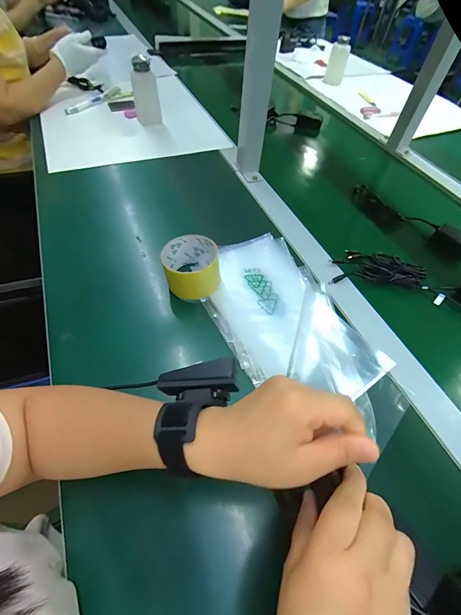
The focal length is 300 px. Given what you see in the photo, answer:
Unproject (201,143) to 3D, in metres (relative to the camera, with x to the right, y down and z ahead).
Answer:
(-0.105, -0.598, 1.083)

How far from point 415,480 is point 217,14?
7.504 ft

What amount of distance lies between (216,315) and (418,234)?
0.494 meters

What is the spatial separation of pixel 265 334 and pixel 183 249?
0.601 feet

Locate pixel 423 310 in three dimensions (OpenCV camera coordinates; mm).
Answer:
(339, 6, 516)

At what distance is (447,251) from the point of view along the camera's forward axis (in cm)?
58.7

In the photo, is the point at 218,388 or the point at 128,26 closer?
the point at 218,388

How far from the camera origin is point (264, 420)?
188 millimetres

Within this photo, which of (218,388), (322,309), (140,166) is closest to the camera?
(218,388)

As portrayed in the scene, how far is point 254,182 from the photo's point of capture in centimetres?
64.2

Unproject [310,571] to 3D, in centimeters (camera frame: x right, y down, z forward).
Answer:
(4.7, 15.5, 17.3)

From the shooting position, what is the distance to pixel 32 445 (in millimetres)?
255

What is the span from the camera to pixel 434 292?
1.617 feet

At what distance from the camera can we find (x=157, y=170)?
0.668 metres

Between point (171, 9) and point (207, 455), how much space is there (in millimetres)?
2422

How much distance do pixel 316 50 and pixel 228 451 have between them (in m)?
1.787

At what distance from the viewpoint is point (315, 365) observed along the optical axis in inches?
10.20

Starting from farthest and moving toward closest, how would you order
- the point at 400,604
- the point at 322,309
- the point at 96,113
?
1. the point at 96,113
2. the point at 322,309
3. the point at 400,604

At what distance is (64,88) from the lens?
2.745 ft

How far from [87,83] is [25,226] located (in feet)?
1.546

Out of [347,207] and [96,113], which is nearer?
[96,113]

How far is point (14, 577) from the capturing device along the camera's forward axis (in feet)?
0.558

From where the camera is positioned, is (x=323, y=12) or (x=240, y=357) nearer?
(x=240, y=357)
